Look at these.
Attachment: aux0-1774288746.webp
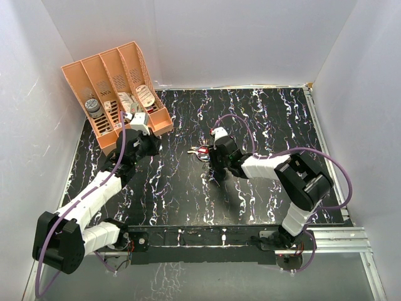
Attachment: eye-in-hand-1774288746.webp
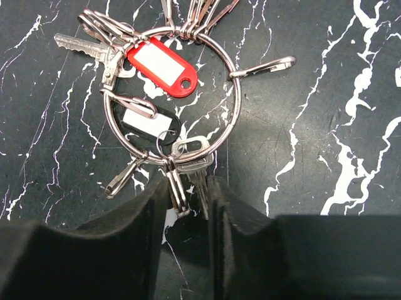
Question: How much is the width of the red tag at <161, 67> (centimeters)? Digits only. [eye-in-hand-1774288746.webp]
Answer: 2.2

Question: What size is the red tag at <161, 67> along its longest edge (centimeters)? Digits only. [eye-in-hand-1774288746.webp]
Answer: 4.4

